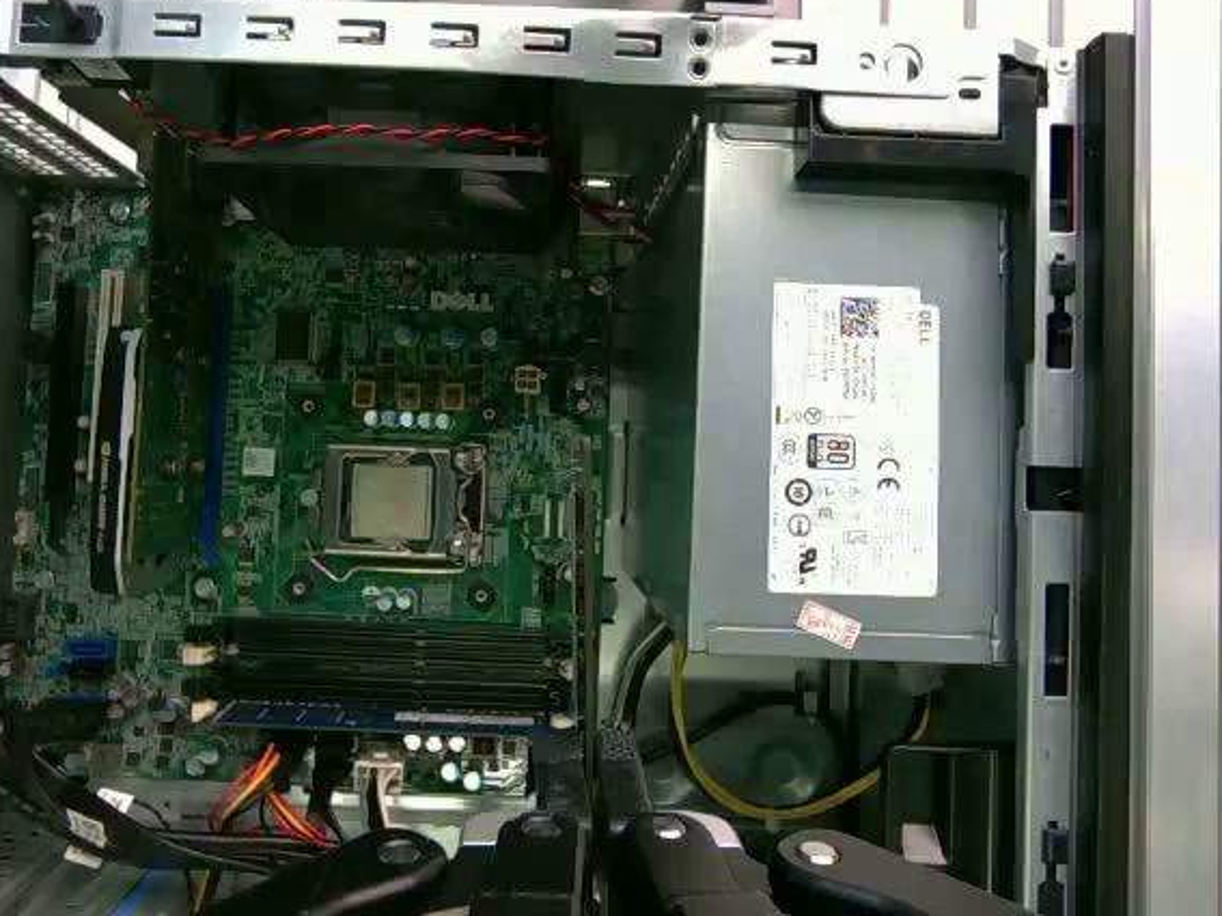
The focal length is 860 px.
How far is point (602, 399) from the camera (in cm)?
35.6
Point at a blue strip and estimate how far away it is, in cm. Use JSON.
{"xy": [343, 716], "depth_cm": 32.8}
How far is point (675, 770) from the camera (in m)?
0.356
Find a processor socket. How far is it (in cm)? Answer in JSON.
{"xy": [393, 503], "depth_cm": 34.6}
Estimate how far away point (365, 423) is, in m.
0.351
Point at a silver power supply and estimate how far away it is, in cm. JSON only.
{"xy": [856, 440], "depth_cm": 21.4}
